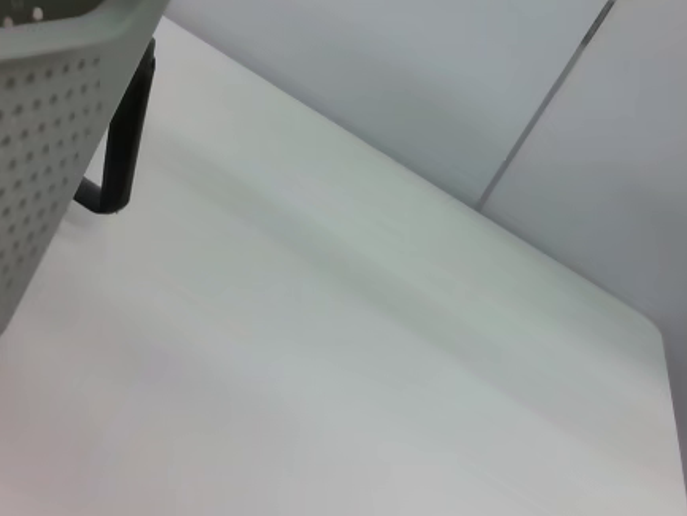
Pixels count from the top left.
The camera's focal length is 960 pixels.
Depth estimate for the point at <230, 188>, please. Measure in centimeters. The camera is 63.8 centimeters from the point at <230, 188>.
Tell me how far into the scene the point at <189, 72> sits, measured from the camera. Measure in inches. Roughly 31.5 inches.
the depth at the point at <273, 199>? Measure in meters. About 0.659 meters.
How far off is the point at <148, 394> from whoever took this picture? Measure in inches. Estimated at 16.0 inches.
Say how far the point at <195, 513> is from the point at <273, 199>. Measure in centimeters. roughly 32.7 centimeters
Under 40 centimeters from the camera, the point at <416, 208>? No
